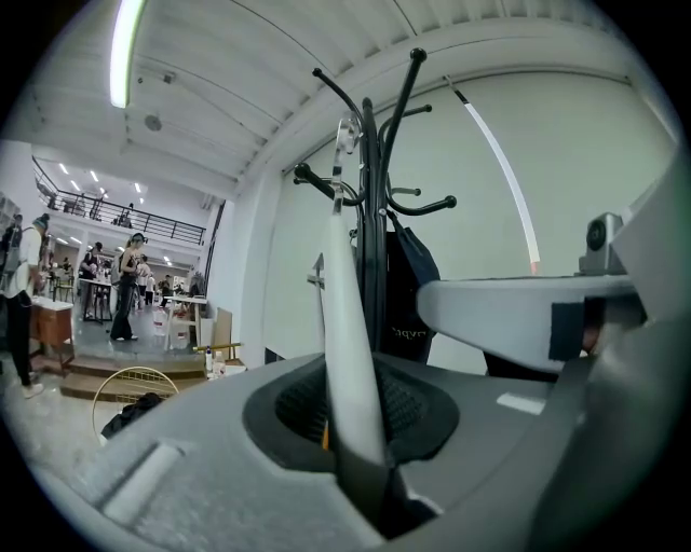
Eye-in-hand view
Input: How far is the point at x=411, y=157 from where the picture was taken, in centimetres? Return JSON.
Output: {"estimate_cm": 72.2}
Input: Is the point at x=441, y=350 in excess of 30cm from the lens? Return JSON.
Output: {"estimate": true}
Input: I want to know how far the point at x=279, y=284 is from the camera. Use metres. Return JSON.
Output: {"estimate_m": 1.291}
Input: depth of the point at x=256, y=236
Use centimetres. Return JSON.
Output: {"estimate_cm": 142.2}
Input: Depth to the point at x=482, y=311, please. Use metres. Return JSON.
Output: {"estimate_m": 0.052}
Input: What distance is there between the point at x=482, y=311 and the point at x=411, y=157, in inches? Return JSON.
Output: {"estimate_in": 37.9}
